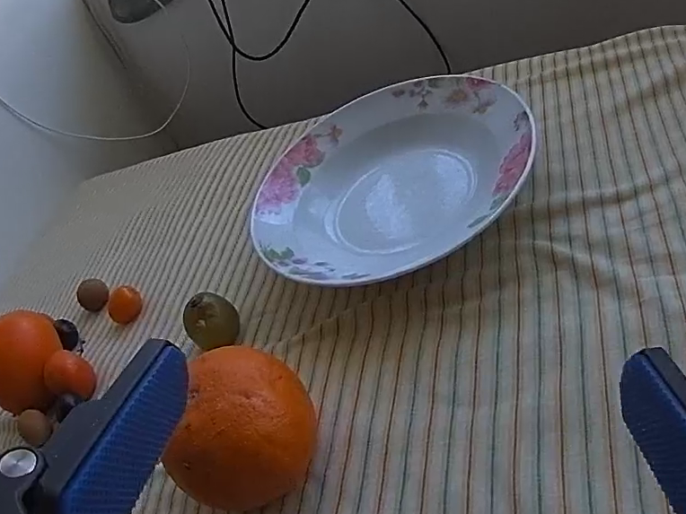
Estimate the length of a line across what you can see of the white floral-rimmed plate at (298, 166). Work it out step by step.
Real size ≈ 17.3 cm
Edges: (255, 251), (532, 113)
Size in the image = √((532 − 255)² + (251 − 113)²) = 309 px
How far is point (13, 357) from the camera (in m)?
0.29
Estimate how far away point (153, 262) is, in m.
0.40
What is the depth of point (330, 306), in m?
0.30
